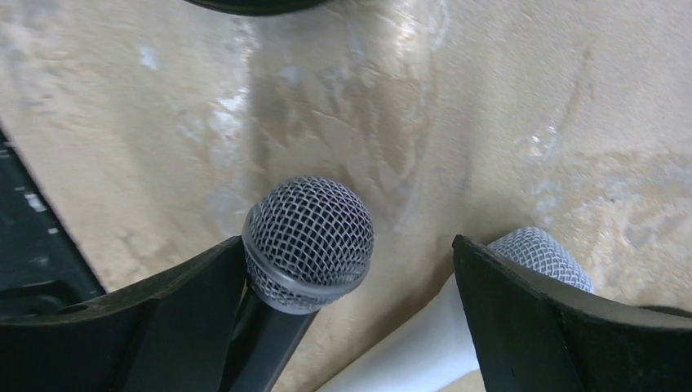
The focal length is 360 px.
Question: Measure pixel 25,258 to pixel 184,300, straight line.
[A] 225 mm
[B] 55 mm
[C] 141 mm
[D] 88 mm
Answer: C

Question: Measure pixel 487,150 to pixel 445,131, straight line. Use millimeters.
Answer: 21 mm

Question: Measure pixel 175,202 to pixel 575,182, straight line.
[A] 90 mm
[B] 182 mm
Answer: B

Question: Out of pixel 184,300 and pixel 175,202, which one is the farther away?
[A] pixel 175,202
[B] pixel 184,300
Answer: A

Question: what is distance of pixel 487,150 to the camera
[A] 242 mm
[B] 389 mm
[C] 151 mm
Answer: C

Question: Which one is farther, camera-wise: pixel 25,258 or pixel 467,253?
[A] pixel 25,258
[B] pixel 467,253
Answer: A

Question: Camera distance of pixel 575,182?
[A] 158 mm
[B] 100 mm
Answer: A

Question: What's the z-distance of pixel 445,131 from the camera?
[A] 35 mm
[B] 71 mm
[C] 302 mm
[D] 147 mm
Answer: D

